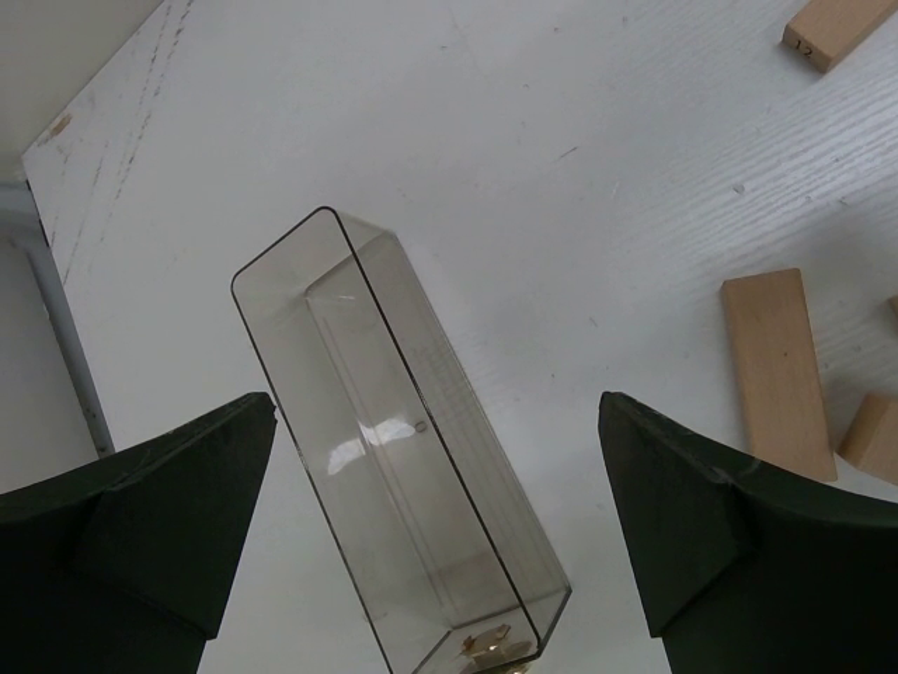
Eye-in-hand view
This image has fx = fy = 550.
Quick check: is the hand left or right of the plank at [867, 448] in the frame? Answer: left
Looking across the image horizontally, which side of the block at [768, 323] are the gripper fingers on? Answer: left
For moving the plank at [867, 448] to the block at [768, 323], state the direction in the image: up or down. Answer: up
